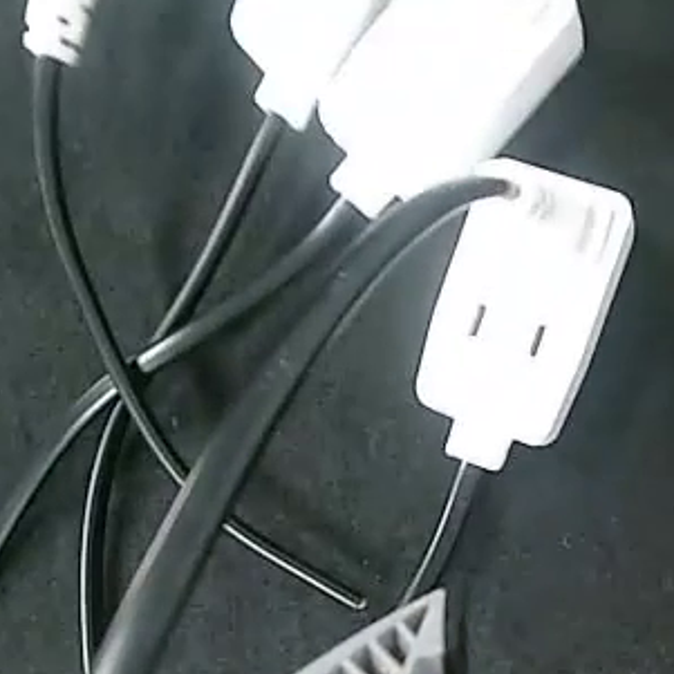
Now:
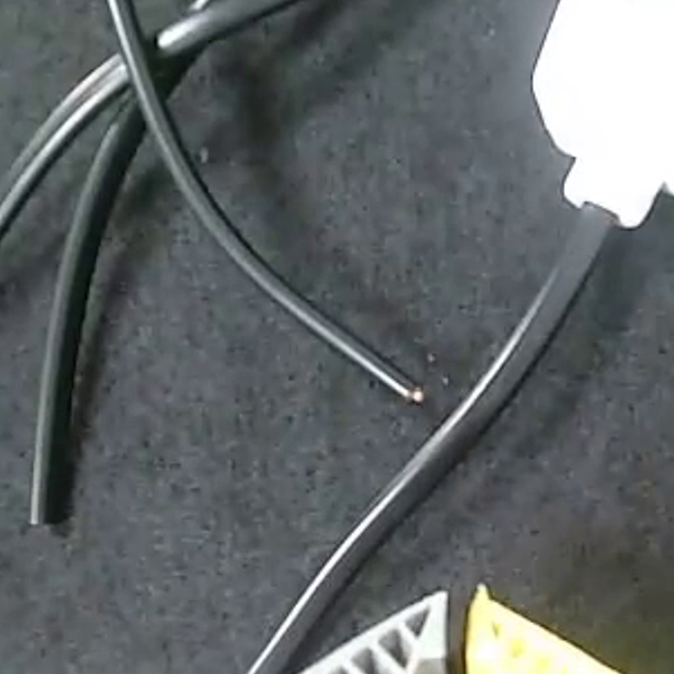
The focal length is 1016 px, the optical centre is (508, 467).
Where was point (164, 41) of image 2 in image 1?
[141, 361]
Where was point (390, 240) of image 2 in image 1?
[324, 479]
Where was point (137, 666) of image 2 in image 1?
out of view
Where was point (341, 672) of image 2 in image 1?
on the gripper
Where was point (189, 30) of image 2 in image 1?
[160, 355]
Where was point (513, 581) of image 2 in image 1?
out of view
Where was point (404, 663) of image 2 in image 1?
on the gripper
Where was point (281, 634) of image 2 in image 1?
out of view
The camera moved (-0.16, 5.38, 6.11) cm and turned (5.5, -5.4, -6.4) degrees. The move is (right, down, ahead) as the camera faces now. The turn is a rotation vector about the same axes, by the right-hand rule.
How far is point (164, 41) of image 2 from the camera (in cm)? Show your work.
Match in image 1: (141, 361)
Lens distortion: small
With the camera's turn undone = (141, 361) rotated by (-5.5, 5.4, 6.4) degrees = (256, 427)
Disparity in y = 427 - 41 = 386 px
Pixels from centre = 427 - 467 = -40 px
Depth = (focal length × move down - pixels from centre × move ahead) / disparity = (1016 × 5.38 - (-40) × 6.11) / 386 = (5466.08 - (-244.4)) / 386 = 5710.48 / 386 = 14.8 cm
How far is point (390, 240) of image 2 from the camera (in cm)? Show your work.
Match in image 1: (324, 479)
Lens distortion: small
With the camera's turn undone = (324, 479) rotated by (-5.5, 5.4, 6.4) degrees = (415, 561)
Disparity in y = 561 - 240 = 321 px
Pixels from centre = 561 - 467 = 94 px
Depth = (focal length × move down - pixels from centre × move ahead) / disparity = (1016 × 5.38 - 94 × 6.11) / 321 = (5466.08 - 574.34) / 321 = 4891.74 / 321 = 15.2 cm
